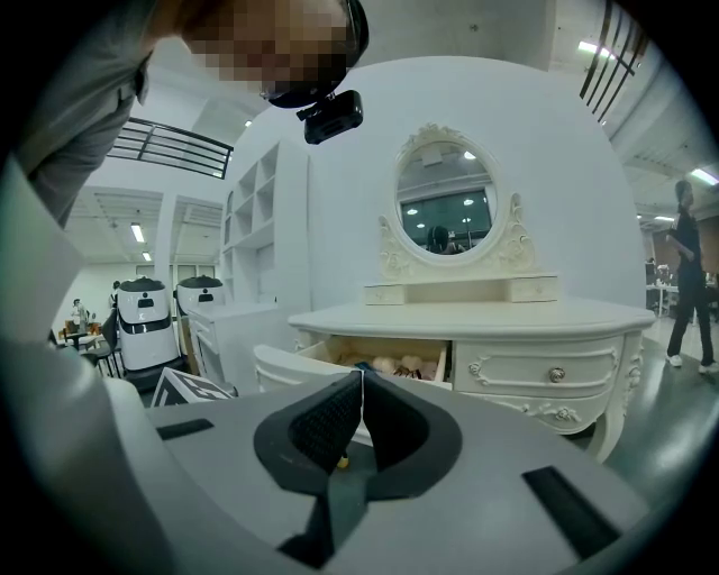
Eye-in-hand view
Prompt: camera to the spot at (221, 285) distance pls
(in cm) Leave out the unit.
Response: 154.1

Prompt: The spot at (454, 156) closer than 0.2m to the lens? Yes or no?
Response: No.

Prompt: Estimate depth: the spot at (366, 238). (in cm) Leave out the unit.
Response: 85.3

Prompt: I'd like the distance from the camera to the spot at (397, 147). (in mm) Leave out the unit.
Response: 731

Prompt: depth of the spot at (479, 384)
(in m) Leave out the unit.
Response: 0.278

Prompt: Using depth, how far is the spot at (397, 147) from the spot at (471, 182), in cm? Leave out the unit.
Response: 42.6

